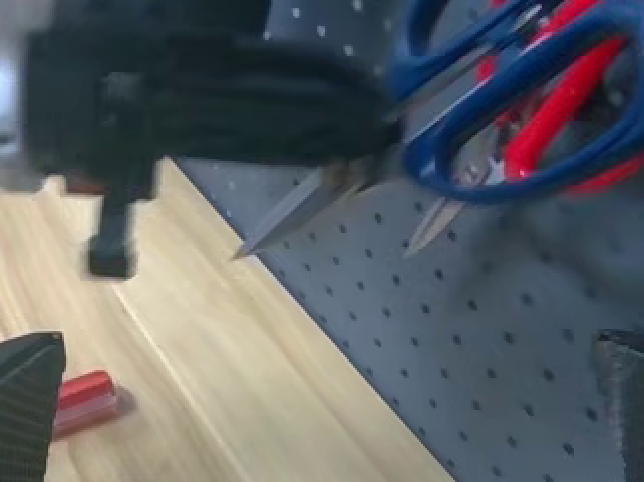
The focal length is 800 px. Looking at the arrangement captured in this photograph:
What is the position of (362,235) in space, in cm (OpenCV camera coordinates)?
(2.3, -0.3, 46.7)

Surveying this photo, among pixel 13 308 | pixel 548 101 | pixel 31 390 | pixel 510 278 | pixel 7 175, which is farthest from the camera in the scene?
pixel 13 308

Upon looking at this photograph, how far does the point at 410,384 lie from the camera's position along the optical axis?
44.9cm

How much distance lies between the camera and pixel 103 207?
0.775 feet

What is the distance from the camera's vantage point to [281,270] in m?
0.54

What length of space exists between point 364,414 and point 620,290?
0.561ft

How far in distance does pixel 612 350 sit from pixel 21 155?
0.560 ft

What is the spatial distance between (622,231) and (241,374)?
0.748 ft

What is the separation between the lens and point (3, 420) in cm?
7.9

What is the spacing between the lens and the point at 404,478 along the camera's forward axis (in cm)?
41.3

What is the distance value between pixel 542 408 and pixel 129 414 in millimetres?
214

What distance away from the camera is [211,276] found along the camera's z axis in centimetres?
51.2

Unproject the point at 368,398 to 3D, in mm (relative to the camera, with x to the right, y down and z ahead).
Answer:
(26, 90, 453)

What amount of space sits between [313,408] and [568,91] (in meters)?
0.24

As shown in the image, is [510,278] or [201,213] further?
[201,213]

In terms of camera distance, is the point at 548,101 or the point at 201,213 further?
the point at 201,213

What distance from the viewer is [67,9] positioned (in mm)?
211

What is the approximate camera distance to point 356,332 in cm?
47.9

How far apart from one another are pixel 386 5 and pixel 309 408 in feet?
0.71

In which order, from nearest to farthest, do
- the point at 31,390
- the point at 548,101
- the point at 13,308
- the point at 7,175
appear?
the point at 31,390
the point at 7,175
the point at 548,101
the point at 13,308

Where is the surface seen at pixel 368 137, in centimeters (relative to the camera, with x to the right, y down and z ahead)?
(1.4, -3.2, 25.2)

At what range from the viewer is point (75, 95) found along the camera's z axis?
0.21m

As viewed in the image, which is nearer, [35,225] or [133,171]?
[133,171]
